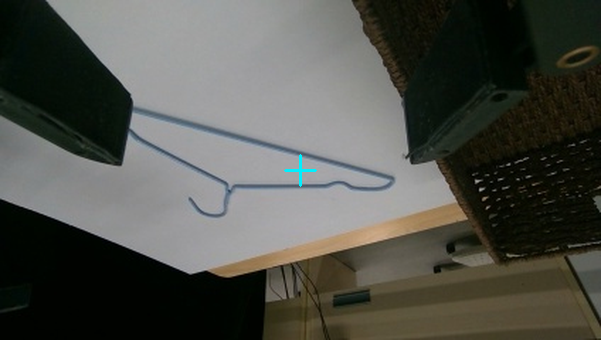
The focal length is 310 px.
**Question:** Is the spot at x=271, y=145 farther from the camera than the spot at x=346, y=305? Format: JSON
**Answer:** {"result": false}

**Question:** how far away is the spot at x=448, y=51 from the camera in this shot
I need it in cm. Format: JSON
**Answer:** {"result_cm": 7.1}

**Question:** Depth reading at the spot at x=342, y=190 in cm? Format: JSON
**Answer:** {"result_cm": 42.4}

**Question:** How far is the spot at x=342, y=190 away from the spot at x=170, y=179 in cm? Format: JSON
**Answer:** {"result_cm": 23.6}

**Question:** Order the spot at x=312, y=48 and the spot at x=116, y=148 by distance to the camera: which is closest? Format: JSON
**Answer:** {"result": "spot at x=116, y=148"}

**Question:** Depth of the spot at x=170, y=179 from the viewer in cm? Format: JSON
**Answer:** {"result_cm": 42.2}

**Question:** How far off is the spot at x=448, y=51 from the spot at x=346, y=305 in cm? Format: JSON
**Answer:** {"result_cm": 164.9}

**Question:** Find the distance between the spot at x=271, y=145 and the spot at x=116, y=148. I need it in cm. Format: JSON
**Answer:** {"result_cm": 27.6}

